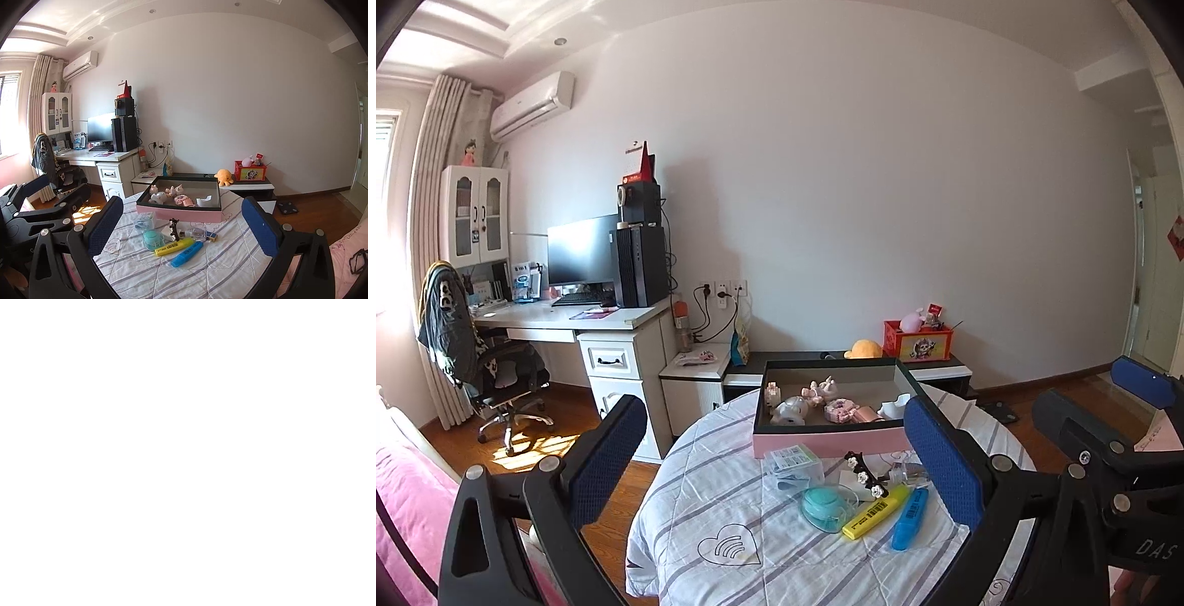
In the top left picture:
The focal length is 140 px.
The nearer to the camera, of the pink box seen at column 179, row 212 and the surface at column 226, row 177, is the pink box seen at column 179, row 212.
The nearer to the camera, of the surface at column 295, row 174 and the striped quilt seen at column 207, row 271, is the striped quilt seen at column 207, row 271.
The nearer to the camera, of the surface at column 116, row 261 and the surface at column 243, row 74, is the surface at column 116, row 261.
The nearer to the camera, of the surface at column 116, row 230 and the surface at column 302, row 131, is the surface at column 116, row 230.
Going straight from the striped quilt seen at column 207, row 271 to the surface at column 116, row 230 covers 0.29 m.
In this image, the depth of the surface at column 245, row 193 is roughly 1.24 m.
